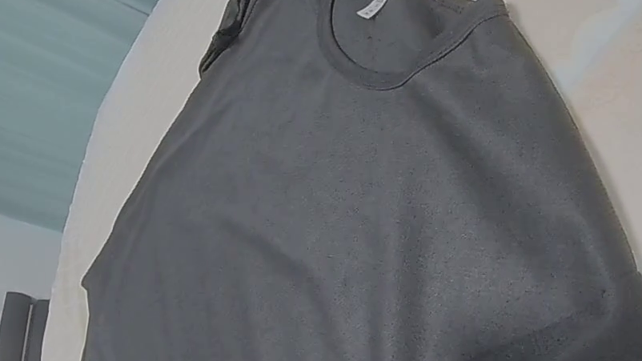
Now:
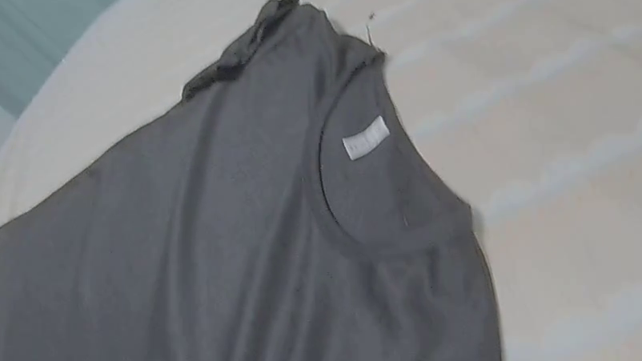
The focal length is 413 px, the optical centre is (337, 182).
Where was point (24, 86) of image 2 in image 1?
[62, 200]
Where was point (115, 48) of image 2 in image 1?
[123, 124]
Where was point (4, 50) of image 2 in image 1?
[30, 177]
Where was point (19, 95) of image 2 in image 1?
[60, 210]
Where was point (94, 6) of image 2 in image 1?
[93, 102]
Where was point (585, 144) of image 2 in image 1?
out of view
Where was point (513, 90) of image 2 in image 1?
out of view
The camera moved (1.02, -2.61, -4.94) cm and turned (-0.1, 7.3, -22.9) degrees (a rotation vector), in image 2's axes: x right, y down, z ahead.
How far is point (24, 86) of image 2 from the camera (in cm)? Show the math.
In image 1: (62, 200)
Lens distortion: too large to triangulate
Depth ~ 197.7 cm
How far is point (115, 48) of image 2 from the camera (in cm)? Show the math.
In image 1: (123, 124)
Lens distortion: too large to triangulate
Depth ~ 84.8 cm
